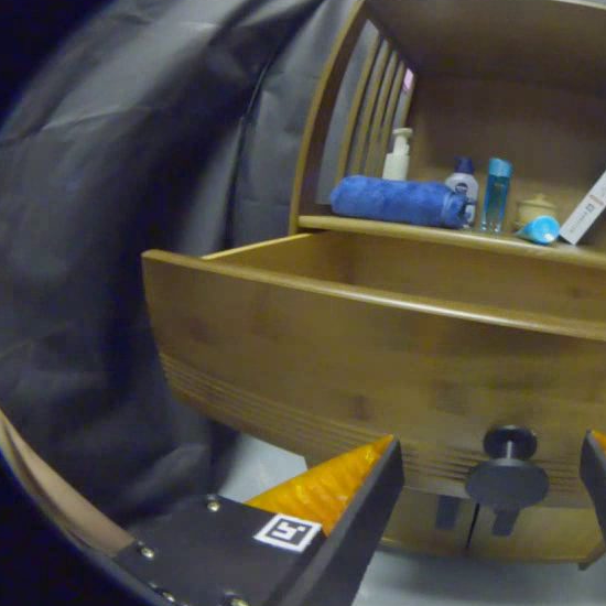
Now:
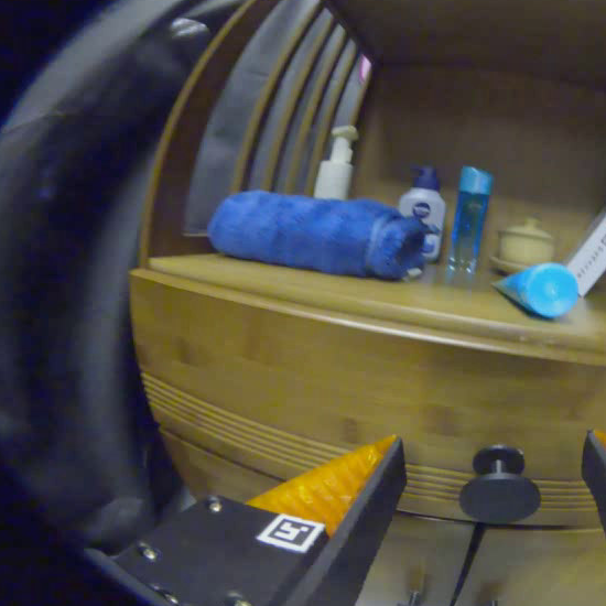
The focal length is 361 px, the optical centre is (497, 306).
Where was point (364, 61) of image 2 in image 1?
[409, 75]
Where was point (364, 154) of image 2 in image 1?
[415, 147]
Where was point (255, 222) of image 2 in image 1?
[368, 194]
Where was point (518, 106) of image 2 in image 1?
[529, 109]
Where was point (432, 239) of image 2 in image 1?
[470, 208]
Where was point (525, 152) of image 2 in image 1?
[535, 145]
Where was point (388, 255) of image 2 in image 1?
[454, 214]
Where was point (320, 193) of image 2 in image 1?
[387, 176]
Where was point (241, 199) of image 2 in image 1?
[353, 181]
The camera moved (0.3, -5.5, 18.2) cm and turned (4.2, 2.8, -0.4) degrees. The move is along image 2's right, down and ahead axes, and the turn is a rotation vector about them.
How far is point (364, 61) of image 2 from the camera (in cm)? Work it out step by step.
In image 1: (409, 75)
Lens distortion: too large to triangulate
Depth by eye ≈ 39.7 cm
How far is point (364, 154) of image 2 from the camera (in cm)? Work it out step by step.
In image 1: (415, 147)
Lens distortion: too large to triangulate
Depth by eye ≈ 47.3 cm
